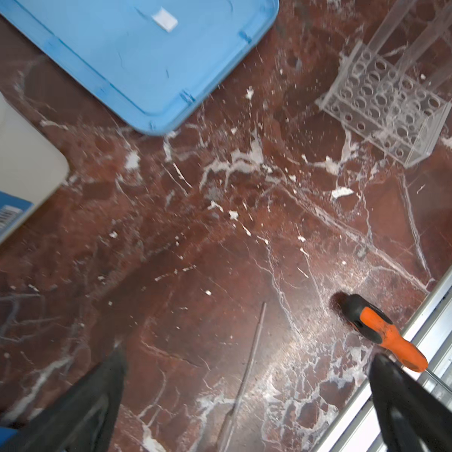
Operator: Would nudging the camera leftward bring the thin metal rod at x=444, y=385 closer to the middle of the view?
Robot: no
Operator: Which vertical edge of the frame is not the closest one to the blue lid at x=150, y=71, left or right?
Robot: right
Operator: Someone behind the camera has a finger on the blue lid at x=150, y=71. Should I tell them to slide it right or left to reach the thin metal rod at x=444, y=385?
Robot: right
